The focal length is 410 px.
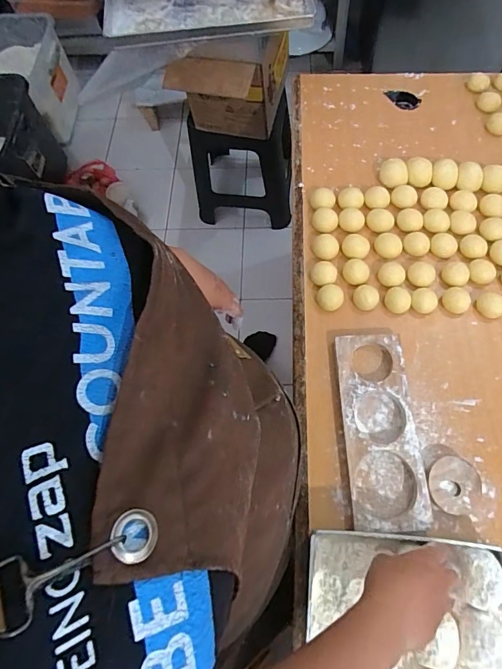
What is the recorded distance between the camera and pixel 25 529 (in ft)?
0.61

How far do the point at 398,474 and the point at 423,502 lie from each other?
0.139 feet

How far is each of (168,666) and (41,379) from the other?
0.429ft

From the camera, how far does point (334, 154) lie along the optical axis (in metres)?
0.73

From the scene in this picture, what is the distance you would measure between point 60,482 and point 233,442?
0.321ft

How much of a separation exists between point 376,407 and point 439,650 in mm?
255

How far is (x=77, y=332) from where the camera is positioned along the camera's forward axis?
22.2 cm

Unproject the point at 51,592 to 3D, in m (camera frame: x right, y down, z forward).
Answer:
(-0.073, 0.094, 0.182)

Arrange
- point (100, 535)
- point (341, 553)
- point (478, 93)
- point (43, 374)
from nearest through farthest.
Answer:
point (100, 535) < point (43, 374) < point (341, 553) < point (478, 93)

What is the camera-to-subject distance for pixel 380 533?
51.3 cm

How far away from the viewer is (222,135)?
1.10 meters

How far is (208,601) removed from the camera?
0.677 feet

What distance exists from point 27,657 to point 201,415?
112 millimetres

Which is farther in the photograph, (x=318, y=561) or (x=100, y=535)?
(x=318, y=561)

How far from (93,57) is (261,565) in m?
2.00

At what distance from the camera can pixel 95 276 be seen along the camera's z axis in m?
0.24

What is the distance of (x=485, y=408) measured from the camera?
0.57 m

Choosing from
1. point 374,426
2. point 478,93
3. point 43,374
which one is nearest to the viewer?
point 43,374

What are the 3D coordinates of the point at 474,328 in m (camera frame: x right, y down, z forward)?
(0.345, -0.013, 0.606)

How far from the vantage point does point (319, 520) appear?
55.0cm

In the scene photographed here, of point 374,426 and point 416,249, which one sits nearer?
point 374,426

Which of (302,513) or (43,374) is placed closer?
(43,374)

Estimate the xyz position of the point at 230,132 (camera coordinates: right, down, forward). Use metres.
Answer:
(-0.053, -0.570, 1.075)
